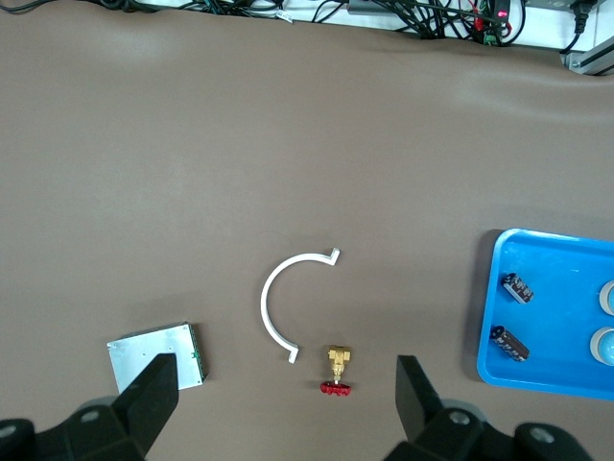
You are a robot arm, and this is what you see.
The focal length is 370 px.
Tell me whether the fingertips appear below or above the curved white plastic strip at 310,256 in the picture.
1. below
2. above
1
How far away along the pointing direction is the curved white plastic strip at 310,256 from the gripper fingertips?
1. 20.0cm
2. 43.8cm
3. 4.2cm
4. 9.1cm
2
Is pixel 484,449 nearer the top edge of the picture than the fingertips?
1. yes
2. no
2
